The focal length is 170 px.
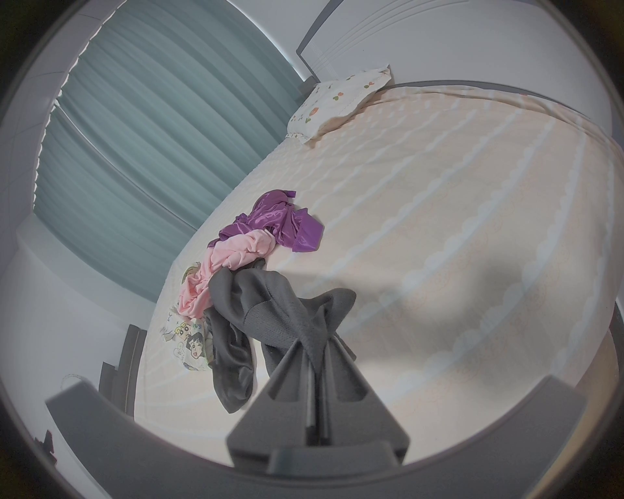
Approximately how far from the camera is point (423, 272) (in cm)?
14.9

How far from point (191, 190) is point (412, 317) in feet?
5.964

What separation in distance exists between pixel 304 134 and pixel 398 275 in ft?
2.150

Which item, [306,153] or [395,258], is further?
[306,153]

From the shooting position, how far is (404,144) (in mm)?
269

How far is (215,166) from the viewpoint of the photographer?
4.221 ft

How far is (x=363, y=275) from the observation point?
0.626ft

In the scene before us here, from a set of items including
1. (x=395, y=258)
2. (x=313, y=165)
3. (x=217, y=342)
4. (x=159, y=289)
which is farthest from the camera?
(x=159, y=289)

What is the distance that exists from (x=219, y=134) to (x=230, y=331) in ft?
5.126

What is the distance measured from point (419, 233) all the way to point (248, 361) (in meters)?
0.282

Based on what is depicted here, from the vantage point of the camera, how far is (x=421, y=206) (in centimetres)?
18.7

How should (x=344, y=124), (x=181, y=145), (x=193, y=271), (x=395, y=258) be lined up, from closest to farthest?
(x=395, y=258), (x=193, y=271), (x=344, y=124), (x=181, y=145)

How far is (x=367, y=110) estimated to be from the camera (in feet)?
1.580

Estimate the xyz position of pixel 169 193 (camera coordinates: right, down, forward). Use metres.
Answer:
(-1.352, -0.533, 1.259)

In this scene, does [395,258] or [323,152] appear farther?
[323,152]

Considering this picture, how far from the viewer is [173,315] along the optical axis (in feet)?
0.931

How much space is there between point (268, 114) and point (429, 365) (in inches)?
67.12

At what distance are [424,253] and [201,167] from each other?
171.1cm

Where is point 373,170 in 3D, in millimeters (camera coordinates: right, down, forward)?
(115, -145, 280)

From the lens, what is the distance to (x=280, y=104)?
1151mm

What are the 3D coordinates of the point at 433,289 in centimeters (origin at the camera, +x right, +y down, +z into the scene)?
(11.5, 3.7, 13.5)

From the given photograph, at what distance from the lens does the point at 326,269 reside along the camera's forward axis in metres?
0.229

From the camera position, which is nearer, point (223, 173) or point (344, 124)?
point (344, 124)
